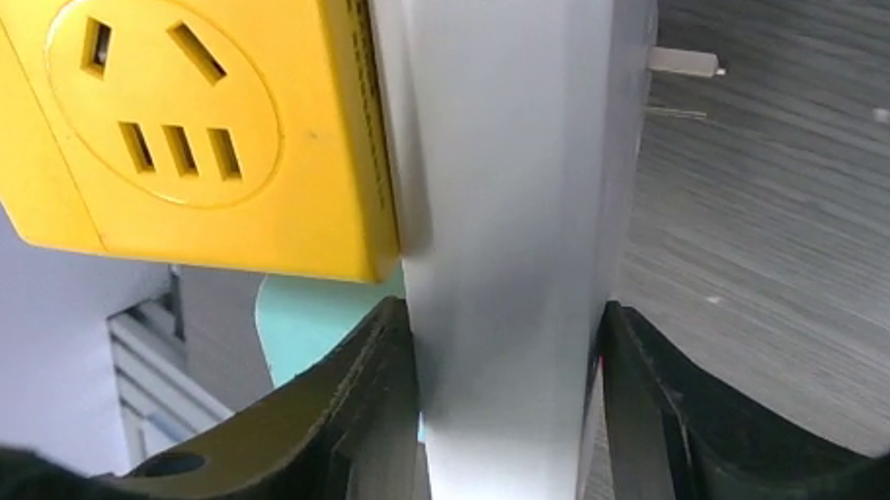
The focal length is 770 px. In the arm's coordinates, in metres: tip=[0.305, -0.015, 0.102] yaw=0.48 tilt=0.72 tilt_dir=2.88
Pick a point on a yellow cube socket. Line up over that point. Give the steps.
Yellow cube socket: pixel (133, 0)
Going straight down, the gripper lands at: (511, 318)
Gap right in the image: about -0.018 m
Gap up in the image: about 0.065 m
Image right, in the arm's axes = (cos(yaw), sin(yaw)) = (cos(0.48), sin(0.48)) = (0.887, 0.462)
Image up, in the arm's axes = (-sin(yaw), cos(yaw)) = (-0.462, 0.887)
Move = gap right * image right + gap up * image up = -0.018 * (0.887, 0.462) + 0.065 * (-0.462, 0.887) = (-0.046, 0.049) m
Target = tip + move = (0.305, -0.015) + (-0.046, 0.049) = (0.259, 0.034) m
Distance to move = sqrt((-0.046)^2 + 0.049^2) = 0.067 m
Lined up before moving (within 0.02 m)? 0.067 >= 0.02, so no
